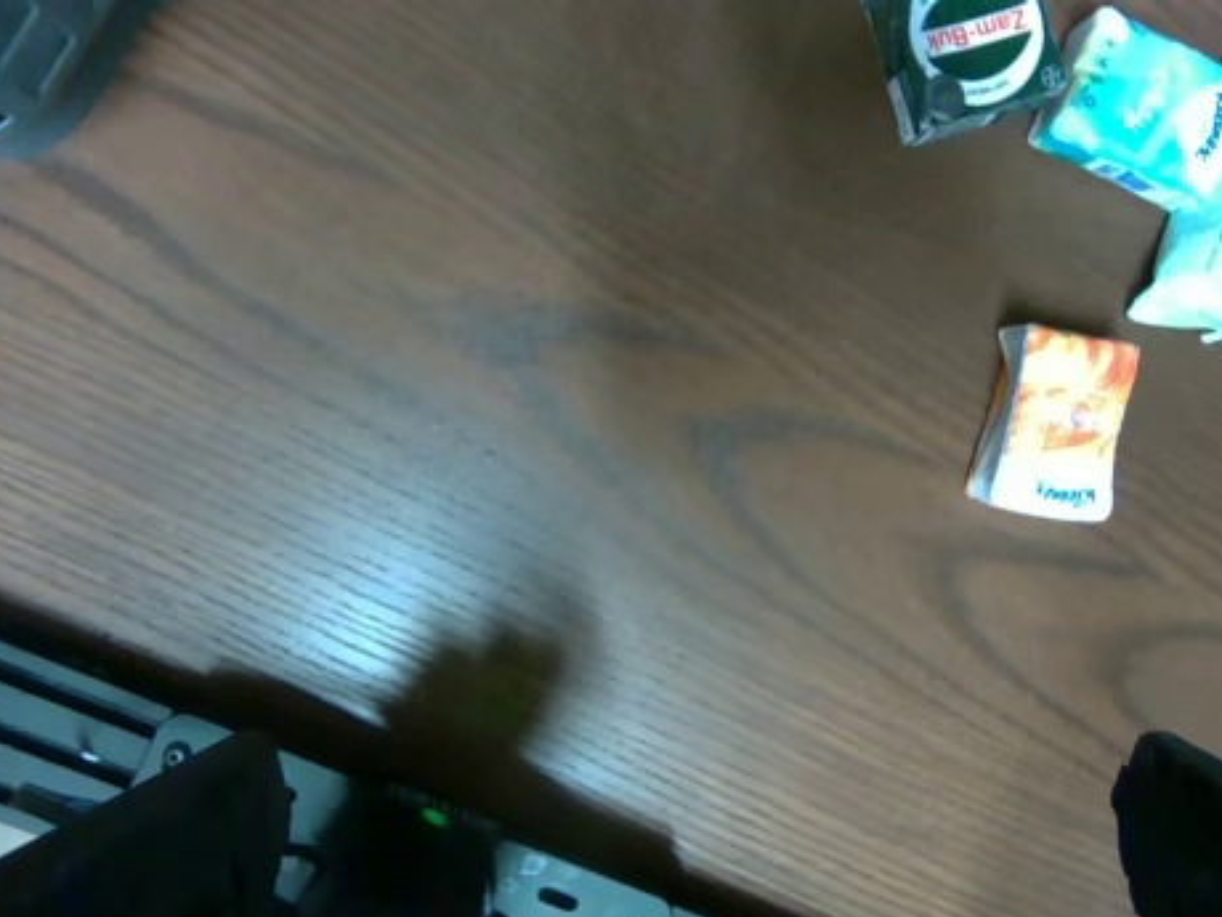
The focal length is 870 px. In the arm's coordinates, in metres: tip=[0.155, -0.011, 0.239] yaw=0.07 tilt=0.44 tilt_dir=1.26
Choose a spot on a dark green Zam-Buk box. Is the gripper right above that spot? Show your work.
Dark green Zam-Buk box: at (968, 51)
Where the gripper would land: (582, 531)
Gap right in the picture ~ 0.142 m
Gap up in the picture ~ 0.186 m
Picture right, in the arm's axes = (cos(yaw), sin(yaw)) = (cos(0.07), sin(0.07)) = (0.998, 0.070)
Picture up, in the arm's axes = (-sin(yaw), cos(yaw)) = (-0.070, 0.998)
Move = gap right * picture right + gap up * picture up = 0.142 * (0.998, 0.070) + 0.186 * (-0.070, 0.998) = (0.129, 0.196) m
Goal = tip + move = (0.155, -0.011) + (0.129, 0.196) = (0.284, 0.185) m
Distance to move = sqrt(0.129**2 + 0.196**2) = 0.235 m
Lined up (within 0.02 m)? 0.235 >= 0.02, so no
